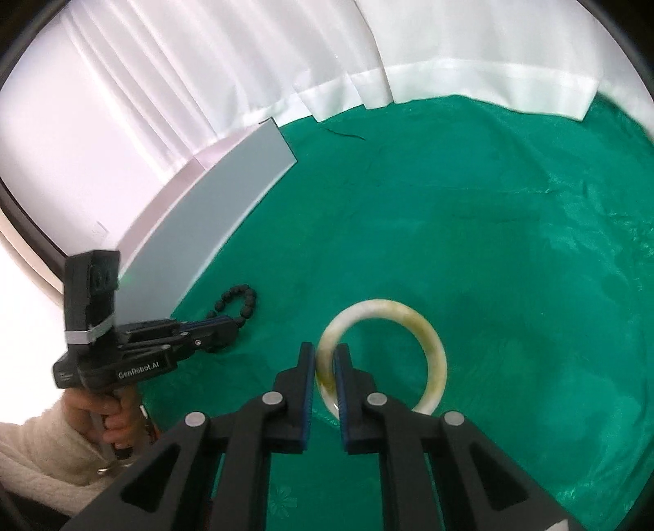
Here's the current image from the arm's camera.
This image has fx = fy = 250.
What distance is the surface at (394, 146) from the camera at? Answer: I'd say 0.293 m.
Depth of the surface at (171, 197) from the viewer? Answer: It's about 0.534 m away.
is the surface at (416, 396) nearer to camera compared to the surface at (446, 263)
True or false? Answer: True
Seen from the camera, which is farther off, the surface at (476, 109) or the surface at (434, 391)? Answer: That would be the surface at (476, 109).
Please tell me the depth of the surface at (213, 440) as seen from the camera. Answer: Close to 0.060 m.
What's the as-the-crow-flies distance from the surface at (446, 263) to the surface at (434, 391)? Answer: I get 0.093 m.
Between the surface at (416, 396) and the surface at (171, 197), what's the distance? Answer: That's roughly 0.665 m.
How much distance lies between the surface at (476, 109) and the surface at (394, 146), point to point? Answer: That's roughly 0.169 m.
